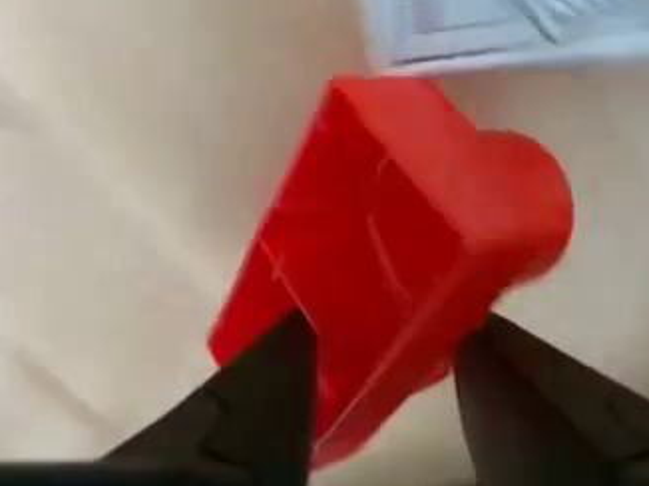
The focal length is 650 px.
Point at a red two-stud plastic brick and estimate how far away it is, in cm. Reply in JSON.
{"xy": [421, 214], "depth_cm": 8.0}
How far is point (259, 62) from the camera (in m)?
0.117
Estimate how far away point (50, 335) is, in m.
0.169
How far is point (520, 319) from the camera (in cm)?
14.6
